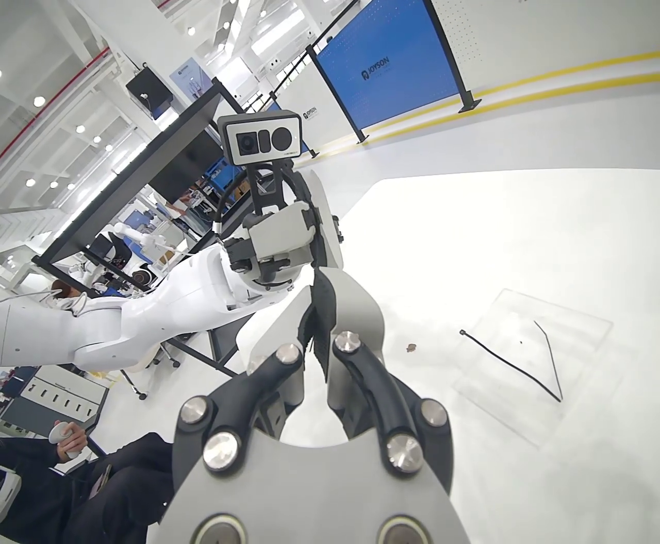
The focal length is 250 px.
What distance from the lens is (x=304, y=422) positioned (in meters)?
0.350

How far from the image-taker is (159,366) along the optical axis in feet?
7.973

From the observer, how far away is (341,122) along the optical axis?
3.138 m

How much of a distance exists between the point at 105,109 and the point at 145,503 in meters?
5.388

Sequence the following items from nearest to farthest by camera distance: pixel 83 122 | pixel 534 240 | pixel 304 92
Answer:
pixel 534 240 < pixel 304 92 < pixel 83 122

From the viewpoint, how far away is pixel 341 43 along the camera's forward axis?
2.099 meters

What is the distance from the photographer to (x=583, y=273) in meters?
0.247

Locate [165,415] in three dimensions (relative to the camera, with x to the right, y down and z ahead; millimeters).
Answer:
(-1089, 1017, 1802)

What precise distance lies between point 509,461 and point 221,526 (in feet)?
0.856

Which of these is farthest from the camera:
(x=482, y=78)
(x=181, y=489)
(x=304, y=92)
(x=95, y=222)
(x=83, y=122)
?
(x=83, y=122)

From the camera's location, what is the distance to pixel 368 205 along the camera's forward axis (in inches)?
25.16

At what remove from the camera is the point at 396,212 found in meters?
0.544

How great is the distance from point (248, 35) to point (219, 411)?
18.685ft

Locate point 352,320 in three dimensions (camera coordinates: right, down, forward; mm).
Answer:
(12, 17, 88)

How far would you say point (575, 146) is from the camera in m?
1.152

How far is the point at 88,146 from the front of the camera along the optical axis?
4.000 meters

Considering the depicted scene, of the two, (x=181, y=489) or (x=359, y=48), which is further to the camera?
(x=359, y=48)

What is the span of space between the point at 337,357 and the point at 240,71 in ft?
18.277

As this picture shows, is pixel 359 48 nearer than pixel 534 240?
No

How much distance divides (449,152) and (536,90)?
65.5cm

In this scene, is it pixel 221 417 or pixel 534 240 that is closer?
pixel 221 417

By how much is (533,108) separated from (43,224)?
6.707 m

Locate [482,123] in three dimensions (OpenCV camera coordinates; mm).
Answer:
(1253, -1138, 1773)
